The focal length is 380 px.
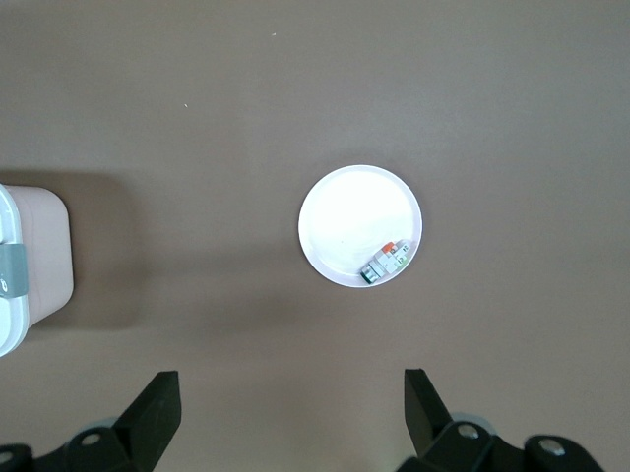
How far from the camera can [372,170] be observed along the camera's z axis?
56.6 cm

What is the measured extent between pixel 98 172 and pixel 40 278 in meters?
0.178

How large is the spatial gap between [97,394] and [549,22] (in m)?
0.915

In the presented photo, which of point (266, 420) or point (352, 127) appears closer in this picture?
point (352, 127)

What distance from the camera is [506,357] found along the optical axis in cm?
60.9

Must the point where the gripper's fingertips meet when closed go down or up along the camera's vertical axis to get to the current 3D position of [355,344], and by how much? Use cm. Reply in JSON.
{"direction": "down", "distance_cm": 11.3}

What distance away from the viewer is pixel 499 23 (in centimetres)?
54.3

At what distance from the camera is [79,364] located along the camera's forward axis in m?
0.632

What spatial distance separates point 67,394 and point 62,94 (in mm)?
491

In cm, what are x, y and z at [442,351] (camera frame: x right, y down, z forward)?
(20.1, 18.4, 61.1)

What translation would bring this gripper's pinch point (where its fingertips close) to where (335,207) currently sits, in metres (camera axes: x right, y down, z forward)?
(0.038, -0.105, 0.415)

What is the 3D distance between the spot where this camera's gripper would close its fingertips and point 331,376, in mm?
489

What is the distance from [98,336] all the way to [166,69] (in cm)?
44.2

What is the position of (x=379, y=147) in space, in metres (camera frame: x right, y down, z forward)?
(0.093, -0.134, 0.571)

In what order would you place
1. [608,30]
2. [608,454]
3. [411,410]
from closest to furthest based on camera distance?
[411,410]
[608,30]
[608,454]

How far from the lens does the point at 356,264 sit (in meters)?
0.591

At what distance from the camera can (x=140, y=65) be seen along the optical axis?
56.4 centimetres

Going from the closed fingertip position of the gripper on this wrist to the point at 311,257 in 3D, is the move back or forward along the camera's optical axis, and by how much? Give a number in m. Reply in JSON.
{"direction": "forward", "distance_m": 0.418}

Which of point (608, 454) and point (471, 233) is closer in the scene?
point (471, 233)

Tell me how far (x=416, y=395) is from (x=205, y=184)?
520mm

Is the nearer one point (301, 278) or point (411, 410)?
point (411, 410)

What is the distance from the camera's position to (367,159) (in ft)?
1.882

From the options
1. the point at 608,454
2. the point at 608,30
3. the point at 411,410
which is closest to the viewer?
the point at 411,410

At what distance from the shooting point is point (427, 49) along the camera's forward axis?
55.0cm

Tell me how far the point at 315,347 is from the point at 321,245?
0.169 metres

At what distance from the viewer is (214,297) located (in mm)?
610

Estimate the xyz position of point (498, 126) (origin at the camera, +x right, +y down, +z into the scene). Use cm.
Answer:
(26.9, -16.5, 56.2)
